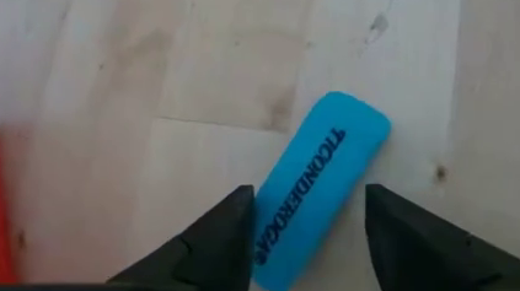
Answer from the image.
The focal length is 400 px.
Distance between end-effector fingertips and the light-blue block (centimetres)? Leave out the unit. -> 0.7
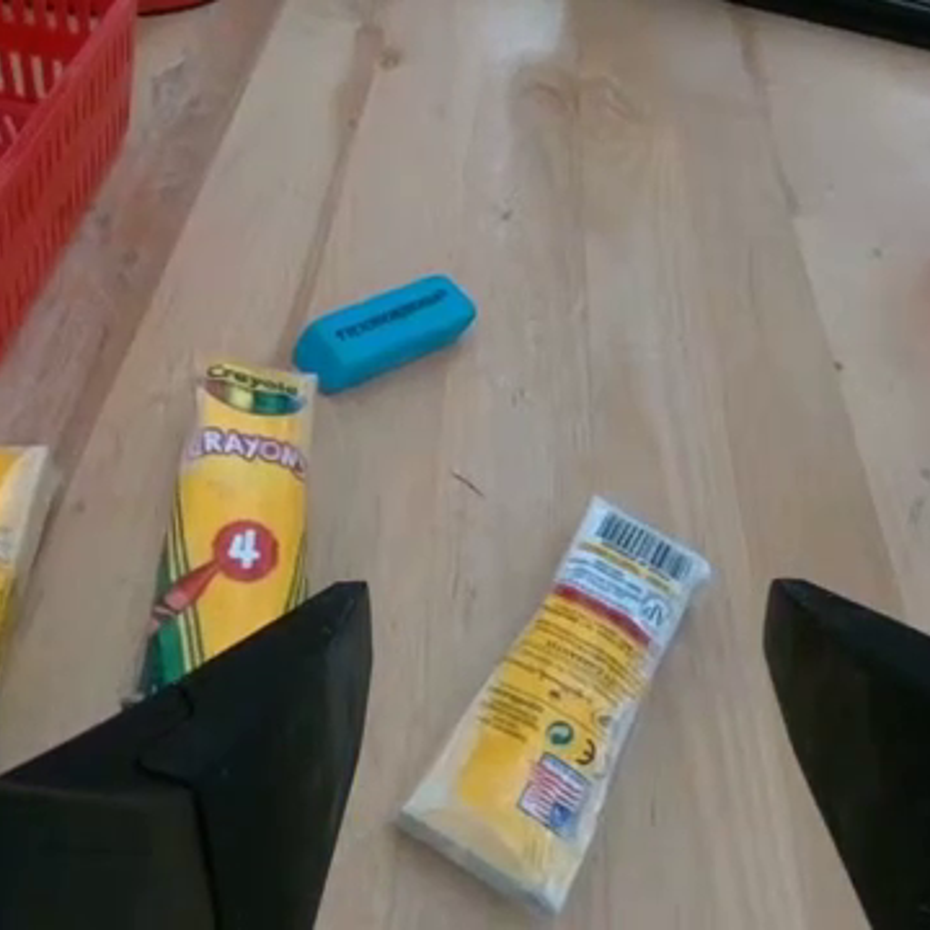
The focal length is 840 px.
Distance between end-effector fingertips and the yellow packet (centimetres)? Leave out the unit. -> 8.2
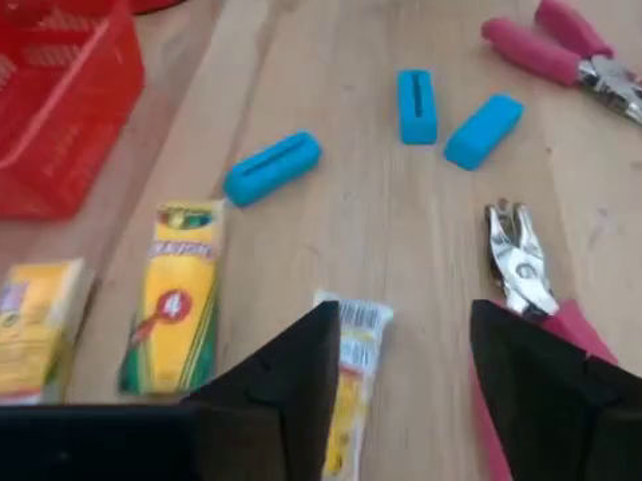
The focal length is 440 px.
Distance between end-effector fingertips and the yellow packet near [355, 374] (centimetres)? Leave out the unit. -> 7.1
